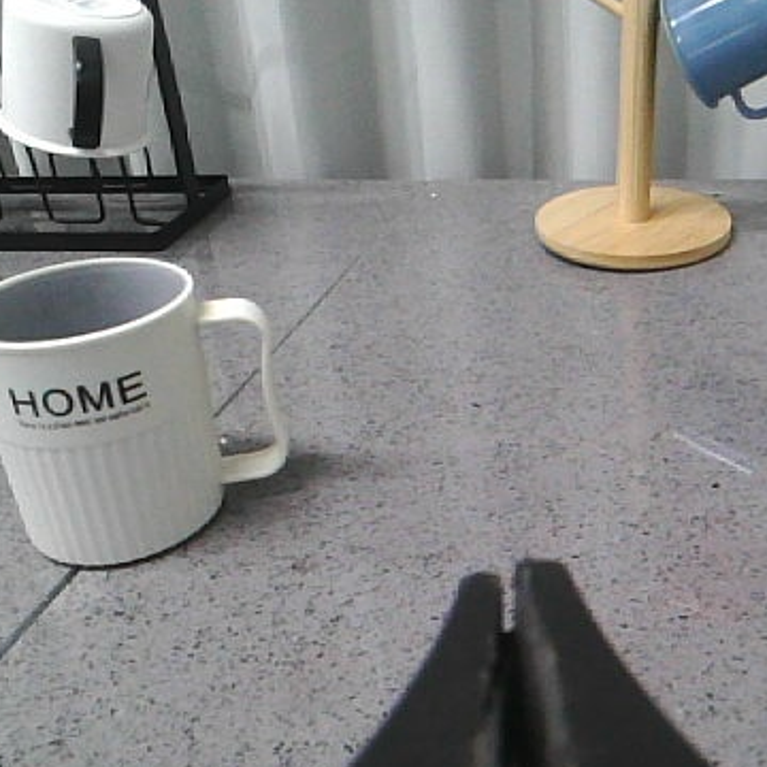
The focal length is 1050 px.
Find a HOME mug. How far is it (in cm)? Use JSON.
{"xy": [82, 350], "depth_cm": 35.2}
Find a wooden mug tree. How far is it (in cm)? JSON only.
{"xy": [627, 226], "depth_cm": 66.9}
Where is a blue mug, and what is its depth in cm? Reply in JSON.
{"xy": [740, 24], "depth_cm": 58.4}
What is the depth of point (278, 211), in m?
0.782
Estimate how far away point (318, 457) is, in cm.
46.1
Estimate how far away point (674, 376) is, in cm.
51.1
